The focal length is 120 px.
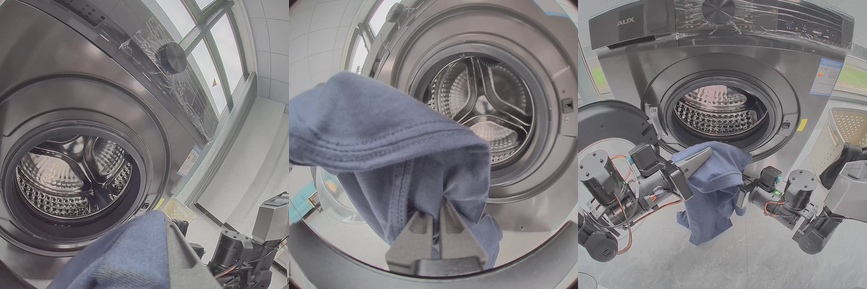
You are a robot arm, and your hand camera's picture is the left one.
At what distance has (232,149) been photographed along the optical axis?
2.084m

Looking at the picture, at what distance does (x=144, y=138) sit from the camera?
0.261 metres

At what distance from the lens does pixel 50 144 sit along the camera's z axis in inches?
15.71

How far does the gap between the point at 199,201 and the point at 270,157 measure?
1.687 meters

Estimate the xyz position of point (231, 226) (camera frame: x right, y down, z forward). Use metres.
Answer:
(1.613, 1.527, 1.652)

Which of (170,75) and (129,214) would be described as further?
(129,214)

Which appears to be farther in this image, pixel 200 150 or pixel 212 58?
pixel 212 58

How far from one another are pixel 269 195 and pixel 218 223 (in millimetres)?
1130

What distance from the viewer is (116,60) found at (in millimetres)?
166

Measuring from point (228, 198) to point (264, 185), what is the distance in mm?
737

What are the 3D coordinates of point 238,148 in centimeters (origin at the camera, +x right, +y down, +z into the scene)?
(184.5, 4.1, 201.6)

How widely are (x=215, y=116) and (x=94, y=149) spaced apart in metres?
0.474

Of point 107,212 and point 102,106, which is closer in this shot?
point 102,106

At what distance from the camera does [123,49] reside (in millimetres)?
161

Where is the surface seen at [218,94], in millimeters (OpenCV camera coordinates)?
(1066, -778, 1586)

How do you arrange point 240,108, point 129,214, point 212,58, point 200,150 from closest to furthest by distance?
point 129,214
point 200,150
point 212,58
point 240,108

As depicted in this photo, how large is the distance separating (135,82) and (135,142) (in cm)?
11.3

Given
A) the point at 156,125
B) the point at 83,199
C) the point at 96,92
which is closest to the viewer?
the point at 96,92

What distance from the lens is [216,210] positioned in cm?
188.8

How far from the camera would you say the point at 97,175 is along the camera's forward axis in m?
0.561

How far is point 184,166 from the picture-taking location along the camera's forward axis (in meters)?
0.367

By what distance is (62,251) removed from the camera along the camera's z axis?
236mm

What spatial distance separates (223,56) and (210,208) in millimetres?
2584
